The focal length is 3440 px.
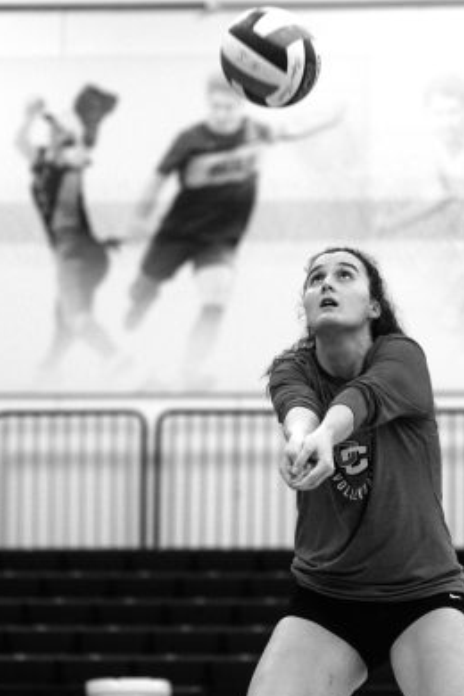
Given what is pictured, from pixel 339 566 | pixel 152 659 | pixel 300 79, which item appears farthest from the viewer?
pixel 152 659

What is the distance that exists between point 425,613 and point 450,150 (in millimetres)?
15136

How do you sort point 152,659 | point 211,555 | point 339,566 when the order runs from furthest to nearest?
1. point 211,555
2. point 152,659
3. point 339,566

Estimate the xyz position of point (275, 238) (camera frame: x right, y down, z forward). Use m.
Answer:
(0.30, -0.75, 23.57)

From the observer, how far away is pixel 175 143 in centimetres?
2374

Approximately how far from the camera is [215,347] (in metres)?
23.6

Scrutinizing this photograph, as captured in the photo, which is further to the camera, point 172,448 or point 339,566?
point 172,448

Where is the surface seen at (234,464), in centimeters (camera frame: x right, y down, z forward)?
(2, 80, 2363)

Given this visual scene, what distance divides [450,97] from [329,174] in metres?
0.98

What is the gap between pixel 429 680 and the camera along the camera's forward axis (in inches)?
326

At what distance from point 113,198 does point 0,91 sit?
1.13 meters

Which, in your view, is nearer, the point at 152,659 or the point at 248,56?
the point at 248,56

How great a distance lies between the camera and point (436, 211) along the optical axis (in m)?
23.4

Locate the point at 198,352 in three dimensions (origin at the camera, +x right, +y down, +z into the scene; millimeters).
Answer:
(-227, 31, 23636)

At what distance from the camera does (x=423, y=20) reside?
78.4 ft

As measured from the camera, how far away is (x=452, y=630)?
8355mm

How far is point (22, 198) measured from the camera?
78.1 feet

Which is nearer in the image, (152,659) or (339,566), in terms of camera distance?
(339,566)

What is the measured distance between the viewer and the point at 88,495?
77.8 feet

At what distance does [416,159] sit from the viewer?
924 inches

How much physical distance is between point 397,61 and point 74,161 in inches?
91.9

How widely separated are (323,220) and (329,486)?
15.0 metres

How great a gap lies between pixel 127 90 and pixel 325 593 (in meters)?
15.6
